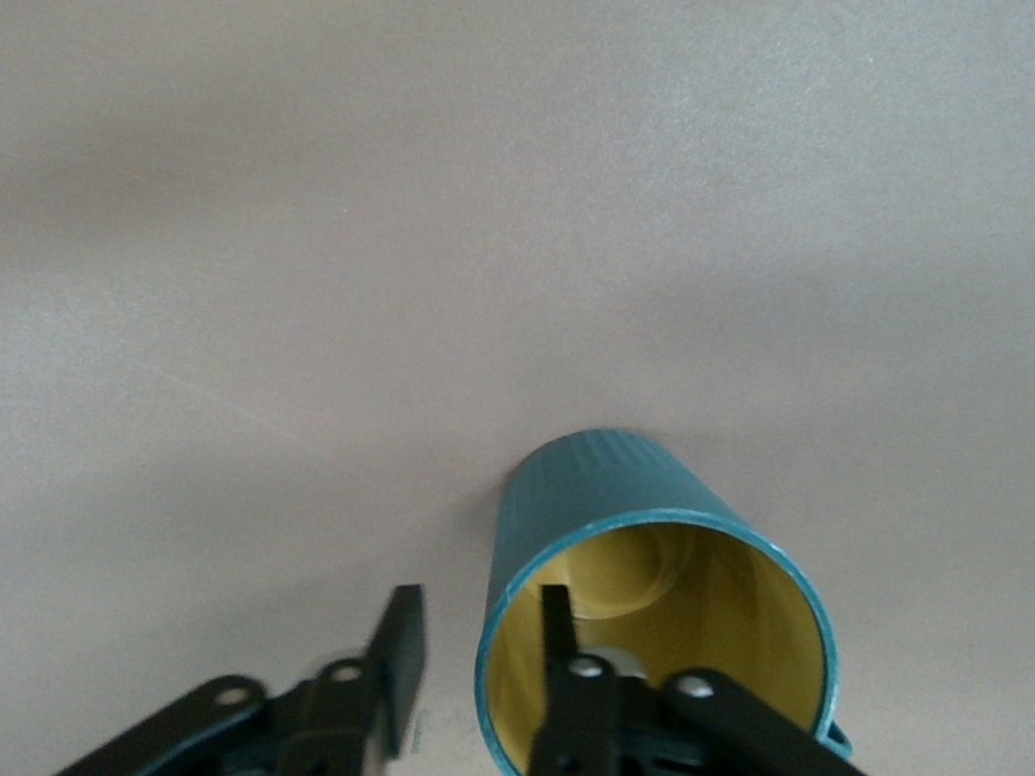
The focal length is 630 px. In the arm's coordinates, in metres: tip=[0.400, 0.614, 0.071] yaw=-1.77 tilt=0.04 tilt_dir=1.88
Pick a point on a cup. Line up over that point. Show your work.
Cup: at (616, 485)
Going straight down, the gripper lands at: (480, 618)
Error right in the picture ≈ 0.037 m
Error up in the picture ≈ 0.032 m
Picture right, in the arm's axes = (cos(yaw), sin(yaw)) = (cos(-1.77), sin(-1.77)) = (-0.198, -0.980)
Picture up, in the arm's axes = (-sin(yaw), cos(yaw)) = (0.980, -0.198)
Move = error right · picture right + error up · picture up = 0.037 · (-0.198, -0.980) + 0.032 · (0.980, -0.198) = (0.024, -0.043) m
New position = tip + move = (0.400, 0.614) + (0.024, -0.043) = (0.424, 0.571) m
Length of the move = √(0.024² + (-0.043)²) = 0.049 m
Lined up to begin with (within 0.02 m)? 0.049 ≥ 0.02, so no
